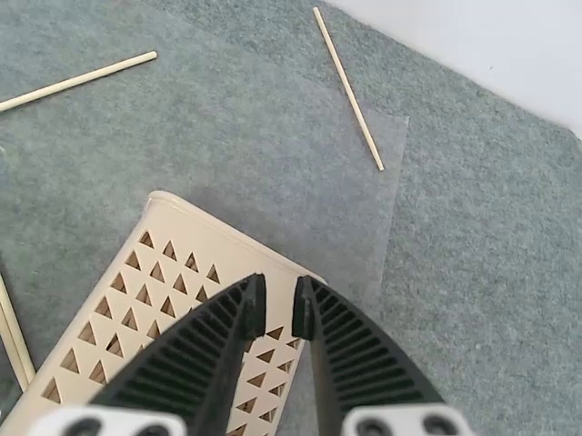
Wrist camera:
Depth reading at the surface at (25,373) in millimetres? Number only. 276
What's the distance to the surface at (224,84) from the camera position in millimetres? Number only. 390
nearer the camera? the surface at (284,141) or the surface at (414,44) surface at (284,141)
